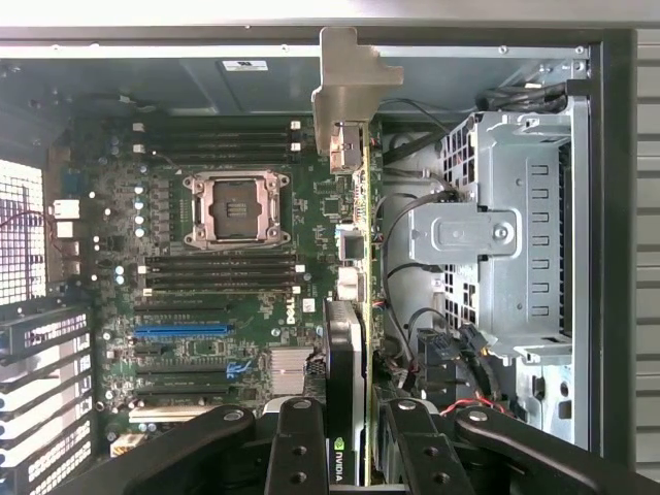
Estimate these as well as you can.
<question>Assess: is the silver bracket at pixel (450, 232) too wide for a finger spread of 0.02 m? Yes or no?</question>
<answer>Yes</answer>
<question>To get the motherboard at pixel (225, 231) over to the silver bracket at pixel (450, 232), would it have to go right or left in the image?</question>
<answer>Right</answer>
